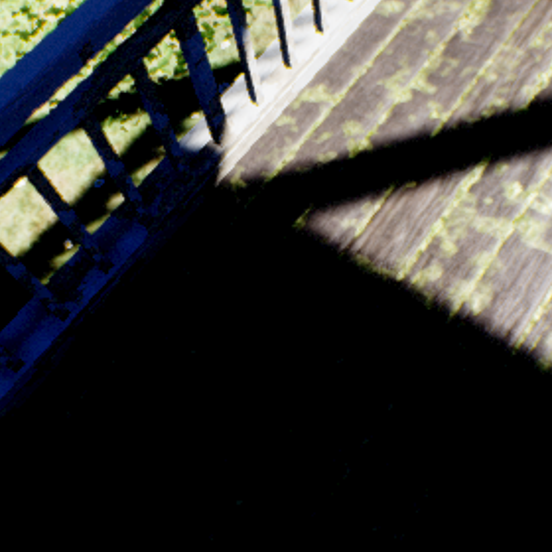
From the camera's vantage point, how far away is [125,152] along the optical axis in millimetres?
4393

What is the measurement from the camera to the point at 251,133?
2912 mm

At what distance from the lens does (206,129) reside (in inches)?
116

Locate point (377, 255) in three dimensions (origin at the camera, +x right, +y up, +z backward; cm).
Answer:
(41, 9, -260)

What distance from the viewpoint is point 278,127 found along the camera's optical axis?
3.00m

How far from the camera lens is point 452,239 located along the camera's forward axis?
8.49 ft

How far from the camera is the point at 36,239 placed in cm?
414

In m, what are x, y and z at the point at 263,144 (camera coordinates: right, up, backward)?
(-0.07, 0.62, -2.96)

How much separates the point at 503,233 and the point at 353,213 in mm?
605

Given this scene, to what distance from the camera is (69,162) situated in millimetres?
4427

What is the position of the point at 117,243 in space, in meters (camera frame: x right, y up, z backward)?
(-0.68, 0.14, -2.66)

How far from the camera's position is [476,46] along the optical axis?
10.0 feet

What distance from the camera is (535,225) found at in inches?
101

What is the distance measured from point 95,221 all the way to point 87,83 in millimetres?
2172

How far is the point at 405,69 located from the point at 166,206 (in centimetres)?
134
